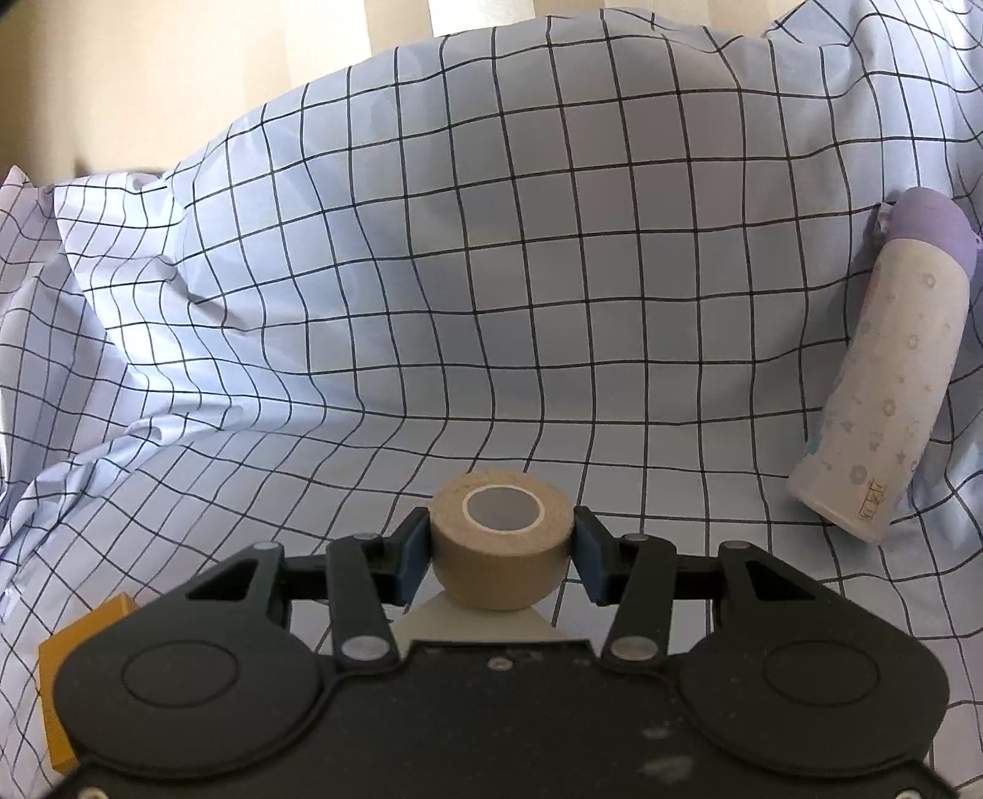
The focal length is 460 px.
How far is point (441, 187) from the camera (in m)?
0.255
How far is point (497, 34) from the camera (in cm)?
21.3
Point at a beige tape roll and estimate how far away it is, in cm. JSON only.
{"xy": [501, 541], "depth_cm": 11.6}
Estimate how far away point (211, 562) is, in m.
0.226
